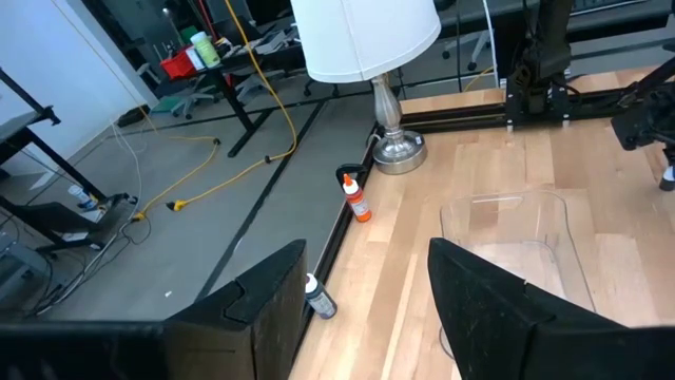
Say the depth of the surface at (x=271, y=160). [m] The depth is 2.913 meters.
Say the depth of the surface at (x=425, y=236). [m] The depth is 0.641 meters.
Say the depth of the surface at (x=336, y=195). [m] The depth is 2.262 meters.
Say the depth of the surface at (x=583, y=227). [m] The depth is 0.542 meters.
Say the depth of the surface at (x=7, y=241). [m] The depth is 2.528 meters.
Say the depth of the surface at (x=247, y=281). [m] The depth is 0.073 meters.
